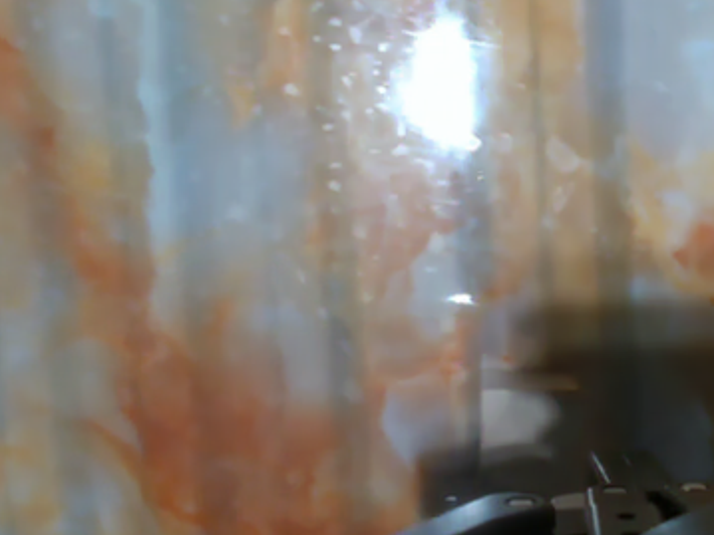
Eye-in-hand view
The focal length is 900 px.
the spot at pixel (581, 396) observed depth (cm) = 28.9
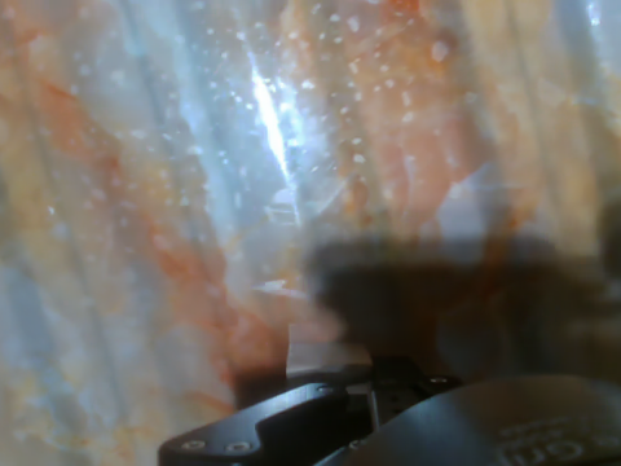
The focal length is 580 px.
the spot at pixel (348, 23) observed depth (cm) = 21.8
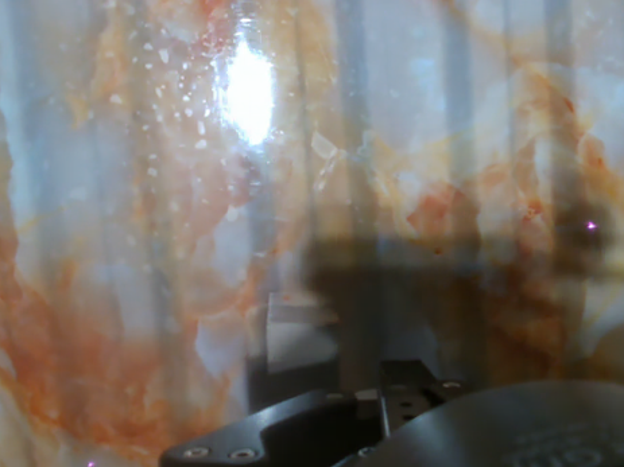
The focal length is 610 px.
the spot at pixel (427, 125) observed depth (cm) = 26.6
